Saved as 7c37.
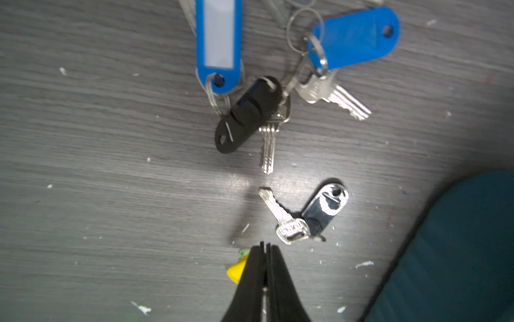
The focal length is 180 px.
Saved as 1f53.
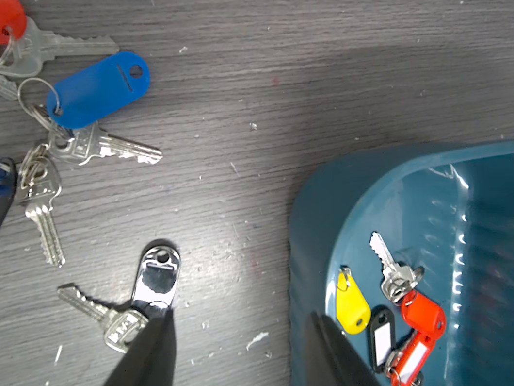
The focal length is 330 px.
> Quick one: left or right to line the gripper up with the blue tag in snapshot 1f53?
left
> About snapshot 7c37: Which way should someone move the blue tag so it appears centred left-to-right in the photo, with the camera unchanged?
left
